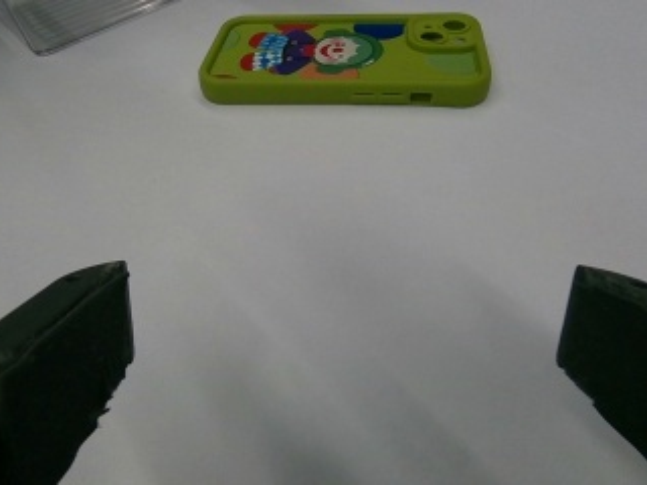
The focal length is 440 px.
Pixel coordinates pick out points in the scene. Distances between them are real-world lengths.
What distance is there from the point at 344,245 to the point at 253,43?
0.149 metres

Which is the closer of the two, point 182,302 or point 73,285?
point 73,285

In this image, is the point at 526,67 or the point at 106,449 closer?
the point at 106,449

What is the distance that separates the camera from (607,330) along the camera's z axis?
0.241 ft

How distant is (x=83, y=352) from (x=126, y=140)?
0.179 m

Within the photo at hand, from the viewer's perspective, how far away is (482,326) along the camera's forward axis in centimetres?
14.8

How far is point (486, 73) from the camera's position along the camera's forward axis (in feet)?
0.719

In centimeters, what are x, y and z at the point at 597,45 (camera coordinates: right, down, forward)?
(15.4, -11.1, 25.3)

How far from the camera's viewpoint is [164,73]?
26.1 centimetres

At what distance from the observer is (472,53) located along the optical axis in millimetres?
235

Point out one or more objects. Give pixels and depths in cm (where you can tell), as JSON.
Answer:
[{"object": "green case", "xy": [342, 57], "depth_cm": 23.8}, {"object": "clear tray", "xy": [77, 23]}]

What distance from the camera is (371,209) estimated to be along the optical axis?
0.184m

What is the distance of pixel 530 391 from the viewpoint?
13.4 cm

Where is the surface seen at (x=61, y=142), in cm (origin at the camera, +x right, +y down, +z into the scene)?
(-13.8, -5.3, 22.4)

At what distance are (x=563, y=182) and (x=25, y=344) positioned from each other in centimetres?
19.5

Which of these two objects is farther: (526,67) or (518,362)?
(526,67)

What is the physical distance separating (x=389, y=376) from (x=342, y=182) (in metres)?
0.089

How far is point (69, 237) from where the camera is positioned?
0.182m
